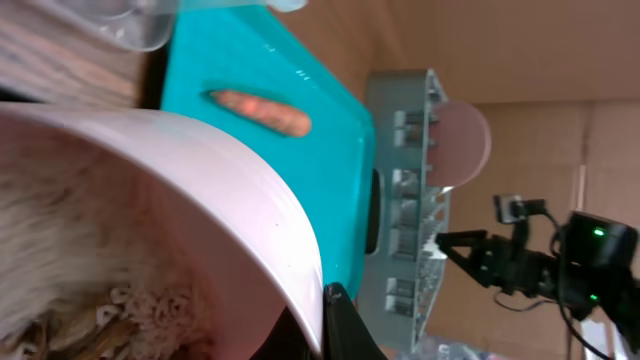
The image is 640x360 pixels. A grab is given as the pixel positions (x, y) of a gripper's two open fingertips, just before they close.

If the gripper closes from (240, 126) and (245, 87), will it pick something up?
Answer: Yes

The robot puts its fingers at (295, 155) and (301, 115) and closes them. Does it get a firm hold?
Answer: No

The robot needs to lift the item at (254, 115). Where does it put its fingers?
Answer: [[256, 136], [262, 89]]

